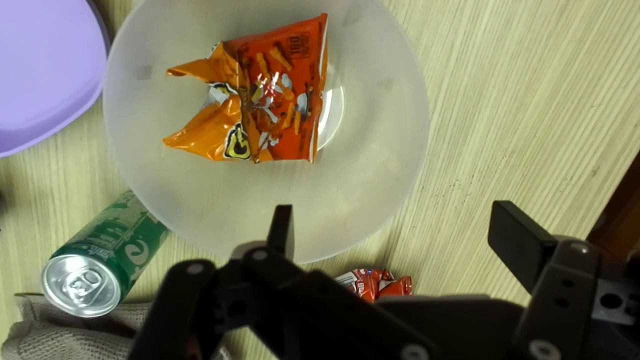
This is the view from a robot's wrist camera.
- lens-to-spot at column 31, row 44 distance: 28.6 cm
- lens-to-orange snack bag at column 279, row 94 distance: 25.8 cm
- lens-to-spot at column 301, row 93 distance: 26.4 cm
